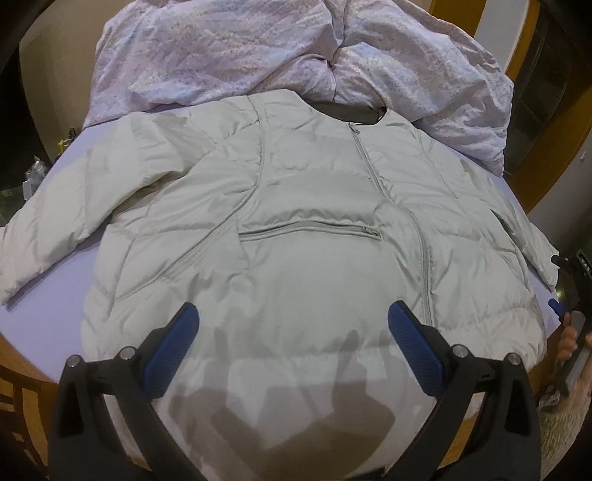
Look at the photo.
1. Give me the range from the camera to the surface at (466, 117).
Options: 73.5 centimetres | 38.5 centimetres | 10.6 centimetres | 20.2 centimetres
38.5 centimetres
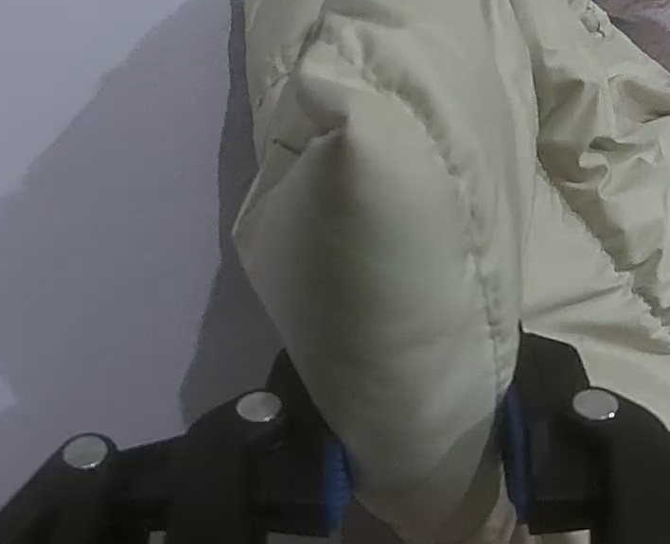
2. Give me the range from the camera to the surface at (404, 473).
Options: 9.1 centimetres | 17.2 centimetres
9.1 centimetres
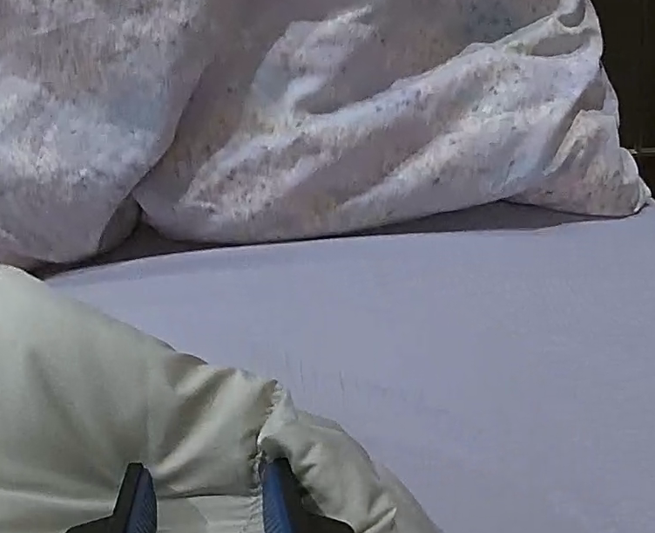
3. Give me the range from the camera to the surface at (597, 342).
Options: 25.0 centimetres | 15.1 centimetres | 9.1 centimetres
25.0 centimetres
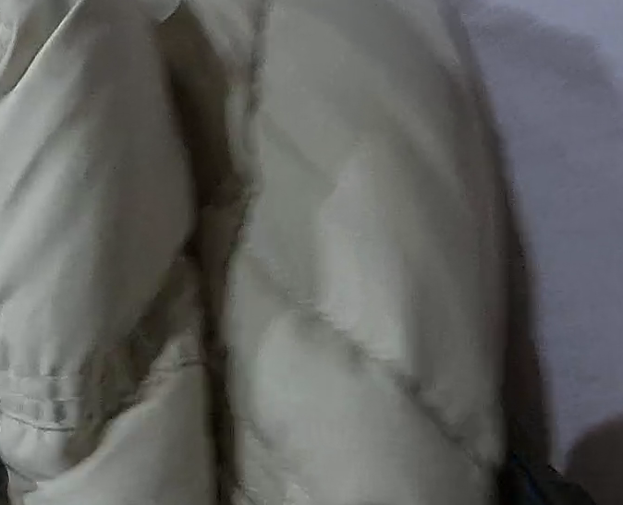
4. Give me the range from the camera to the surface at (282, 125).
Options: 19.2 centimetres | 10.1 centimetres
10.1 centimetres
